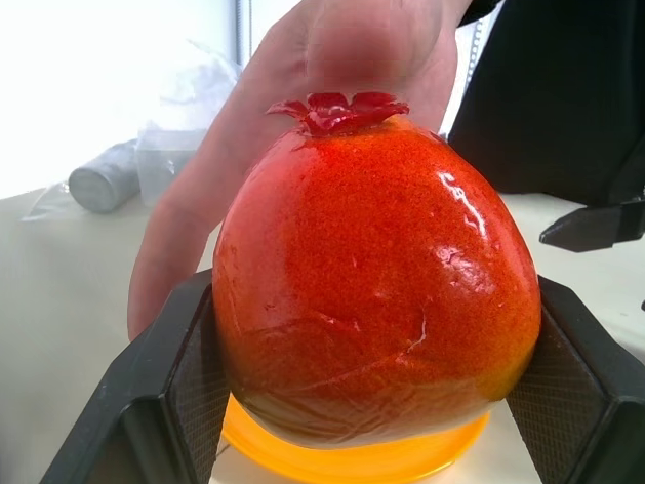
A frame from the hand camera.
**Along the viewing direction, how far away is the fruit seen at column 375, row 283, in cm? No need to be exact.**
6 cm

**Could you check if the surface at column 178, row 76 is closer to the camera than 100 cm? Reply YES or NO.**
YES

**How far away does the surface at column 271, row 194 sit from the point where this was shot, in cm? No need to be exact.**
7 cm

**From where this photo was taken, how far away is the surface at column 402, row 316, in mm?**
64 mm

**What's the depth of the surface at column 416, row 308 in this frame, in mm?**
64 mm

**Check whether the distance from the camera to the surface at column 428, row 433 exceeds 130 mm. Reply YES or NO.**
NO

